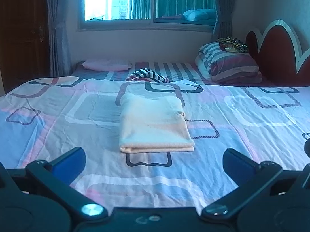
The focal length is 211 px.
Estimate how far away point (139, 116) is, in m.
0.579
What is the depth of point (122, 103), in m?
0.658
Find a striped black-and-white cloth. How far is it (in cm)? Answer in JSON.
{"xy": [148, 75], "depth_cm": 139.7}
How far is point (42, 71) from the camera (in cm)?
227.1
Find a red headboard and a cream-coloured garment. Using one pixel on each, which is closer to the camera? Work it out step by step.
Red headboard: at (291, 58), depth ~ 147.8 cm
Cream-coloured garment: at (153, 125), depth ~ 55.3 cm
Compare the depths: 55.3 < 147.8
Closer to the camera: cream-coloured garment
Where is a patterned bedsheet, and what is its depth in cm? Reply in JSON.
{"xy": [259, 122], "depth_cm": 63.9}
